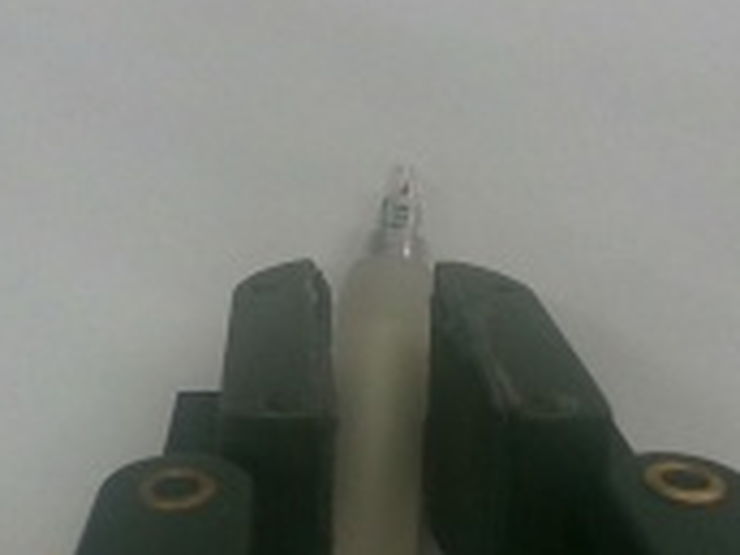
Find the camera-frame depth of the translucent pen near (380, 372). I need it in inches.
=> about 3.7 in
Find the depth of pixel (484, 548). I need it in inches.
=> about 3.0 in
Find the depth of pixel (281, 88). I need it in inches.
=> about 5.4 in
